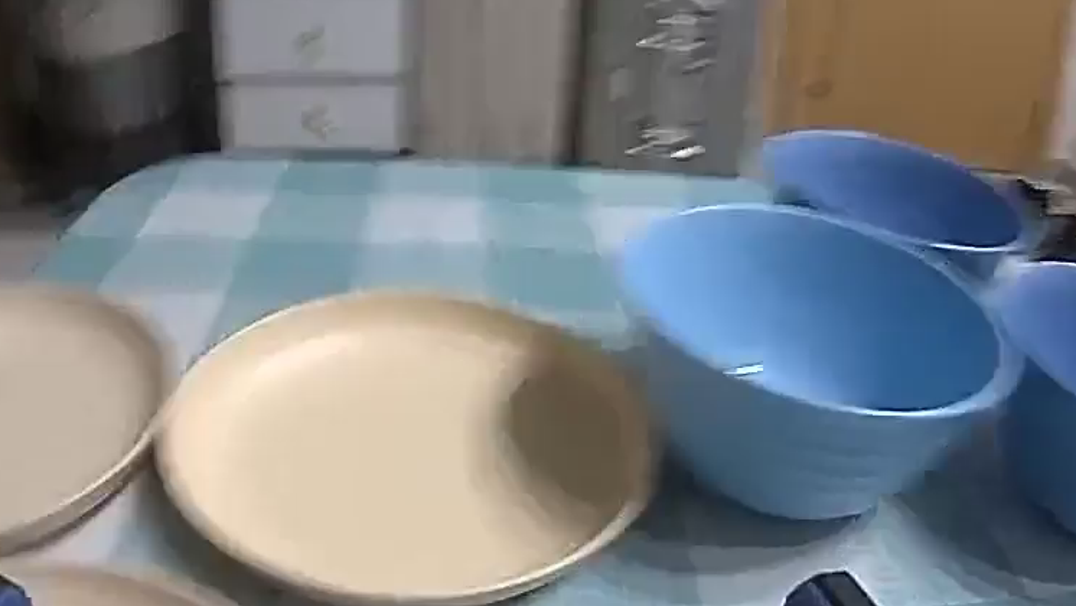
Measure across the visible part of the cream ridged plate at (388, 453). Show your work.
Real span ≈ 21.2 cm
Edge pixels: (156, 452), (654, 452)
Span in pixels = 654 - 156 = 498 px
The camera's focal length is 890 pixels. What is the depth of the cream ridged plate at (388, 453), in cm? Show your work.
Distance from the camera = focal length * real span / span in pixels = 890 * 21.2 / 498 = 37.9 cm
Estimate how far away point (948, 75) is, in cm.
193.3
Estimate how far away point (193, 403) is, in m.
0.380
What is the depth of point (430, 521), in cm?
35.7
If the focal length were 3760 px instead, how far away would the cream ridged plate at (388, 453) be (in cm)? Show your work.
Distance from the camera = focal length * real span / span in pixels = 3760 * 21.2 / 498 = 160.1 cm
